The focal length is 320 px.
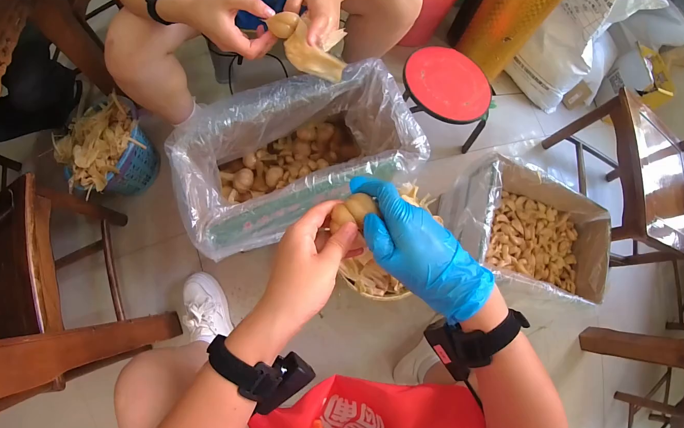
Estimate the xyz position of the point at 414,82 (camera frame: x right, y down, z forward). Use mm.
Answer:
(165, -304, 674)

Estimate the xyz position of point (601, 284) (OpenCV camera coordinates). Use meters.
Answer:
(0.606, 0.148, 0.538)

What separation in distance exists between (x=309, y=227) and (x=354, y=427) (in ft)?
1.260

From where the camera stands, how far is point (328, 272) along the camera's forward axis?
0.852 ft

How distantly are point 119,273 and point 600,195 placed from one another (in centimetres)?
164.4

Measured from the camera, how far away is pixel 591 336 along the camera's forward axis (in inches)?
26.84

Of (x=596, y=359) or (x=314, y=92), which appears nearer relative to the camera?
(x=314, y=92)

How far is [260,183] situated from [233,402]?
59.5 centimetres

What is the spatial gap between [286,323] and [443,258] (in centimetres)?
14.6

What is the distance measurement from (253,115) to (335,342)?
1.882ft

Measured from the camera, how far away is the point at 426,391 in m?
0.400

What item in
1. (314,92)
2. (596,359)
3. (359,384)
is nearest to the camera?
(359,384)

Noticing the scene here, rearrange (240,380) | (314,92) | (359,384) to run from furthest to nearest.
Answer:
1. (314,92)
2. (359,384)
3. (240,380)

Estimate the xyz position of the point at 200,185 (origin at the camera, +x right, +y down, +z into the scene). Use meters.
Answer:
(-0.247, -0.054, 0.516)

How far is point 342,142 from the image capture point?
818mm

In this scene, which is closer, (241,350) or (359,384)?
(241,350)

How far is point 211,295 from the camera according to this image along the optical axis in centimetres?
69.3

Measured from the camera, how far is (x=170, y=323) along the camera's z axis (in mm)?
672

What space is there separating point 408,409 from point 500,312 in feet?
0.745

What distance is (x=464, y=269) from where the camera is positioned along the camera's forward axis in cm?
26.6

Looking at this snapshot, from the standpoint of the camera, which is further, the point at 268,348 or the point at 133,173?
the point at 133,173

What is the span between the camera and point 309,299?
0.245 m

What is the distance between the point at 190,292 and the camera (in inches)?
27.16
